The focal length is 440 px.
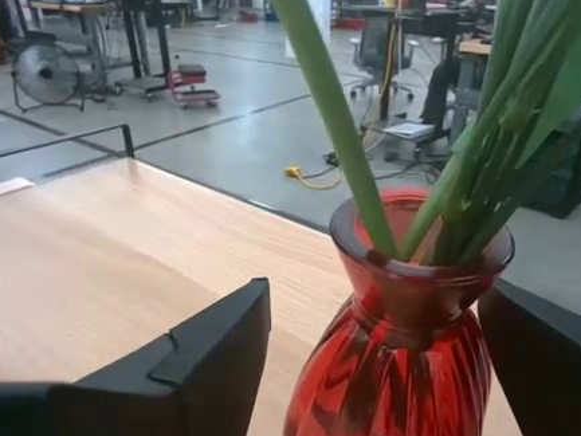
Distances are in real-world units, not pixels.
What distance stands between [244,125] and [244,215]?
352.8 centimetres

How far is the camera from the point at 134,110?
4077 millimetres

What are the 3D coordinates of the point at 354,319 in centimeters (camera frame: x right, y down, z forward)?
(1.5, 2.3, 9.6)

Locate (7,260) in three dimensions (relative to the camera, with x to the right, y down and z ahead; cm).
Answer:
(-16.6, 2.6, 27.3)

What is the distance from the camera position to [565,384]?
0.225 feet

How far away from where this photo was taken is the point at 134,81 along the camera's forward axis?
14.826 ft

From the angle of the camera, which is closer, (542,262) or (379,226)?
(379,226)

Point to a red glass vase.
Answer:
(393,338)

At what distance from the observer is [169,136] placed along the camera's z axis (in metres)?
3.494

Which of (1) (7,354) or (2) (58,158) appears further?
(2) (58,158)

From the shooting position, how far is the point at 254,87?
4.814m

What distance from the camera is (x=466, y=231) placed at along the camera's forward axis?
0.266 ft

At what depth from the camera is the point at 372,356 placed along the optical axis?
0.091 m

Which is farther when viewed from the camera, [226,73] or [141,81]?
[226,73]

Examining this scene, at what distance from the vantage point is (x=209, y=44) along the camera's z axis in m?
5.656

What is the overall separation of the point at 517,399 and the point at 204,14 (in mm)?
6322

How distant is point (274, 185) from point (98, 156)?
1291 millimetres

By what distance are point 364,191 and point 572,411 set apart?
51 millimetres
